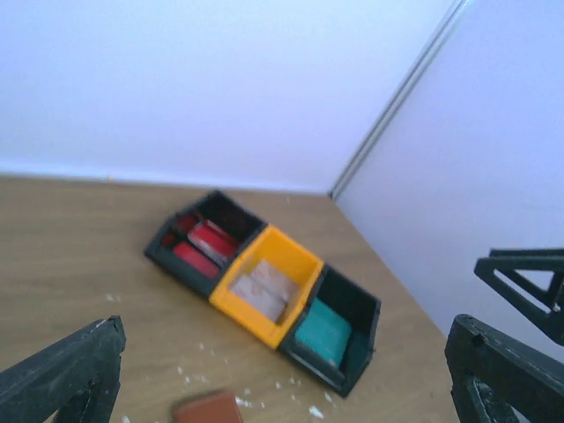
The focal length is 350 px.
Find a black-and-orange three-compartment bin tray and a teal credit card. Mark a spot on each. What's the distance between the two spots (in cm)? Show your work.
Black-and-orange three-compartment bin tray: at (304, 308), depth ≈ 50.9 cm
Teal credit card: at (323, 332), depth ≈ 58.2 cm
Offset across the image ≈ 7.1 cm
Depth offset = 58.2 − 50.9 = 7.3 cm
Straight-line distance = √(offset across the image² + depth offset²) = √(7.1² + 7.3²) = 10.2 cm
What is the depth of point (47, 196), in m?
0.545
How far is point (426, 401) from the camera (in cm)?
58.3
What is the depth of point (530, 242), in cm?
67.6
